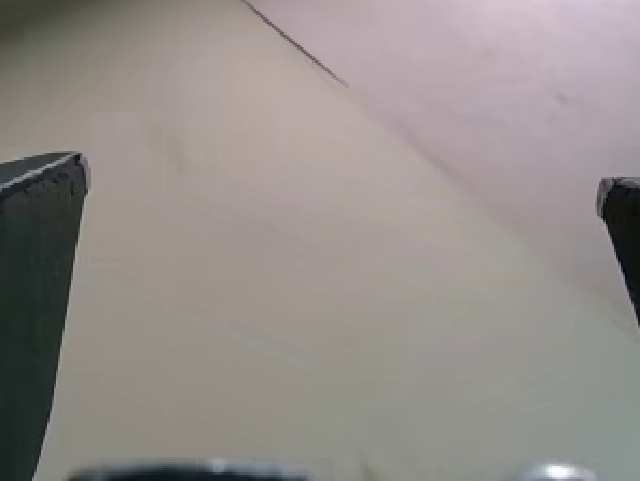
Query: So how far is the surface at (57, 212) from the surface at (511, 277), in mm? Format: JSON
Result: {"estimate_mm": 193}
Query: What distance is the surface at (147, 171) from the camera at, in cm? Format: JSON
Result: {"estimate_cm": 28}
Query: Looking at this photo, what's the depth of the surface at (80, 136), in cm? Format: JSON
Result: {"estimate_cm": 29}
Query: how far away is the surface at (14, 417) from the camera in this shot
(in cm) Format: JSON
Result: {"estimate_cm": 7}
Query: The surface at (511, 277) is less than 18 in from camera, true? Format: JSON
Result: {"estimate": true}
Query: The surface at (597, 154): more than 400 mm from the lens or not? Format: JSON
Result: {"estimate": false}
